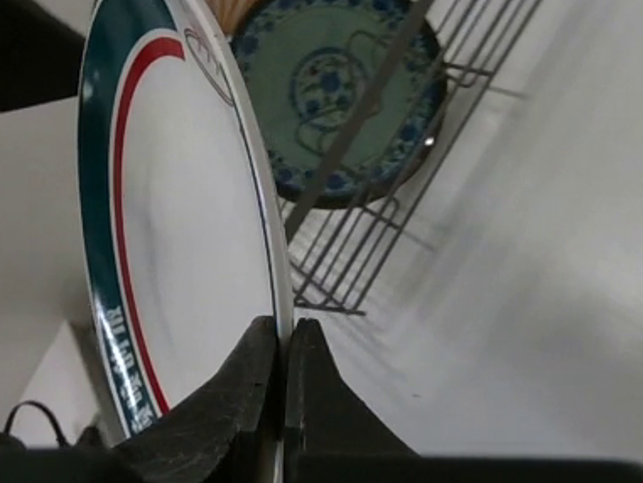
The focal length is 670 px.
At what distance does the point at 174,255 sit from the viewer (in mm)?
225

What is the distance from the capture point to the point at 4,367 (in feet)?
2.59

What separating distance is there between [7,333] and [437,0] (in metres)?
0.61

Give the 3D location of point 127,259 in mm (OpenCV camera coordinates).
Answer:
(-76, 7, 257)

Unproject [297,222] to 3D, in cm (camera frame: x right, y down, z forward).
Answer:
(-1.2, -1.0, 34.4)

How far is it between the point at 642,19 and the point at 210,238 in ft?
0.97

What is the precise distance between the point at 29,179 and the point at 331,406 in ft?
2.34

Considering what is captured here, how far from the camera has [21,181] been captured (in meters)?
0.72

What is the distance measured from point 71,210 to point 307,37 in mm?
447

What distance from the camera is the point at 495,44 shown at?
43.2 centimetres

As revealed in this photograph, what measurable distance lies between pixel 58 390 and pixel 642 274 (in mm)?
642

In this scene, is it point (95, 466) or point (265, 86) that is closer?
point (95, 466)

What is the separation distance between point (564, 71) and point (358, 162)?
13.9 centimetres

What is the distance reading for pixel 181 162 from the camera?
0.20m

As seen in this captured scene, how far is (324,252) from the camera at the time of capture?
0.48 m

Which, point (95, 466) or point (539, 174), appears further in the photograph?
point (539, 174)

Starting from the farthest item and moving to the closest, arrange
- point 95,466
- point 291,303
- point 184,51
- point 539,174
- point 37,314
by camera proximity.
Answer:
point 37,314 → point 539,174 → point 184,51 → point 291,303 → point 95,466

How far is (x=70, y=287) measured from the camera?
792mm

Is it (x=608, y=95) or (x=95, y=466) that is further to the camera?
(x=608, y=95)

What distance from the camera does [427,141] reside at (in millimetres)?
447

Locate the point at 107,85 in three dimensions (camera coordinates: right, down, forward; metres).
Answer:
(-0.074, -0.054, 0.228)

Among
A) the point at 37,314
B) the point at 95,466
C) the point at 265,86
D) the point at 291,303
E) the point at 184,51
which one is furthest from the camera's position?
the point at 37,314

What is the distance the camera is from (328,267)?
1.576 ft
